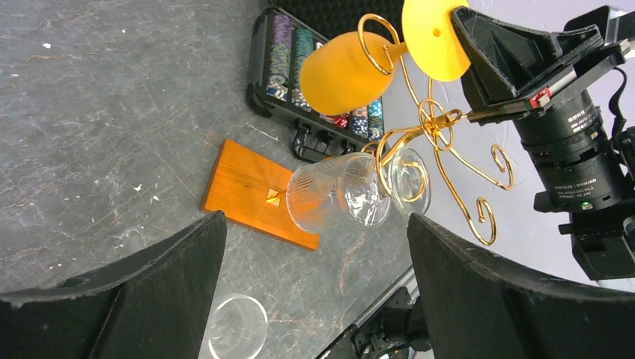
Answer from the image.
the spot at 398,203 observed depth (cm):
23.7
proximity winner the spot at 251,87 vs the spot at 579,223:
spot at 579,223
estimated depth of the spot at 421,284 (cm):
12.9
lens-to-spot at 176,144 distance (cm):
47.0
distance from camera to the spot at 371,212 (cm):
26.6
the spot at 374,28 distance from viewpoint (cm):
71.1
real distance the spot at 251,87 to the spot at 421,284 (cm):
50.0
